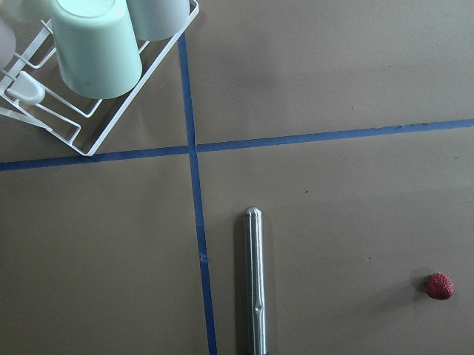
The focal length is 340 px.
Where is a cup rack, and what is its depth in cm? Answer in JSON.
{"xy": [20, 86], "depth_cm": 25.9}
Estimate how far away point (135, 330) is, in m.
0.412
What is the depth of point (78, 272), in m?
0.409
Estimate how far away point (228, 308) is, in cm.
41.9
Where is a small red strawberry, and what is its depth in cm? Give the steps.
Pixel: (440, 286)
Opposite edges: (440, 274), (440, 299)
Span in pixels = 299 - 274 = 25 px
True span ~ 2.9 cm
Distance = focal length * true span / span in pixels = 340 * 2.9 / 25 = 39.4 cm
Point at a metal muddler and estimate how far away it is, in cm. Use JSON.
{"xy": [257, 319], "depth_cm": 40.3}
